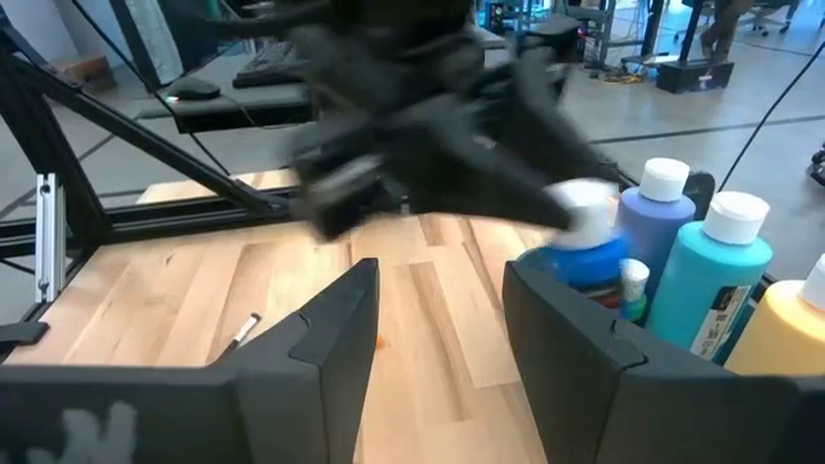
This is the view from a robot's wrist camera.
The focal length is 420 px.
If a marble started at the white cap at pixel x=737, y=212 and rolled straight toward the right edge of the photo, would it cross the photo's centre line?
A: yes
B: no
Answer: B: no
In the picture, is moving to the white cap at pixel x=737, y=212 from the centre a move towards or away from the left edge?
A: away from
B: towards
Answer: A: away from
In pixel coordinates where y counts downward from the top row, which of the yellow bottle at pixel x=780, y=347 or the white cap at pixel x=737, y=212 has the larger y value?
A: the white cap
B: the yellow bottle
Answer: B: the yellow bottle
